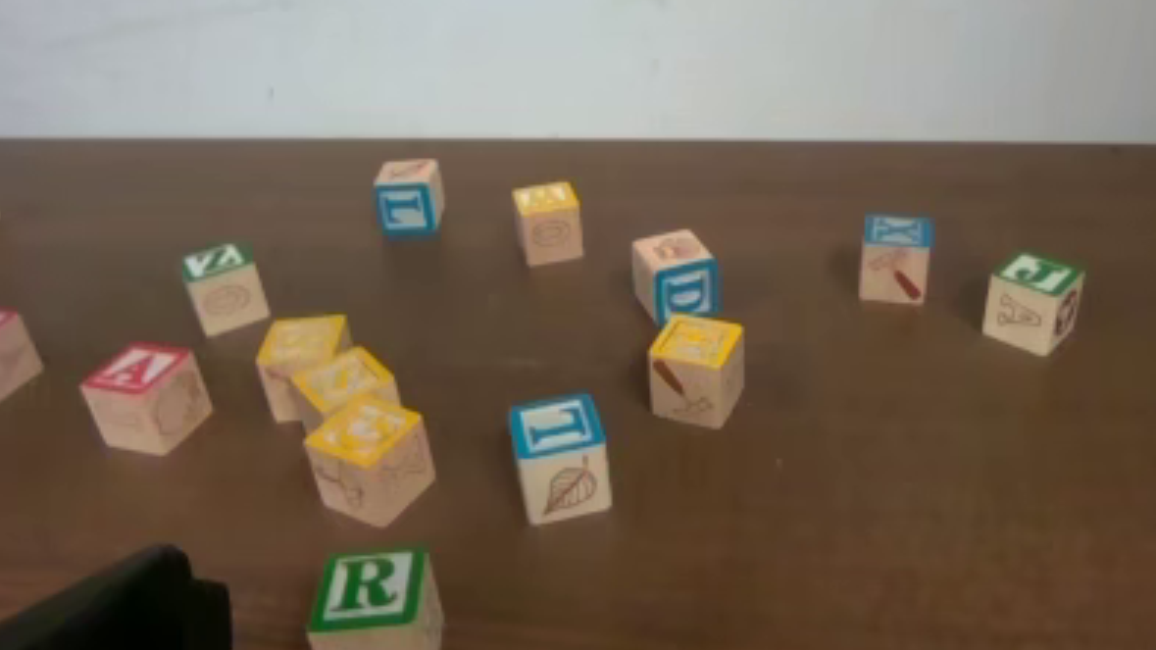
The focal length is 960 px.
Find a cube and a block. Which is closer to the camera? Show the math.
Cube: pixel (1033, 307), depth ≈ 41.4 cm
Block: pixel (377, 625), depth ≈ 26.7 cm
Compare the depths: 26.7 < 41.4
Closer: block
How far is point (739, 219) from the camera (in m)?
0.54
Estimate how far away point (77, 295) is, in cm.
49.1
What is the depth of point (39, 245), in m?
0.54
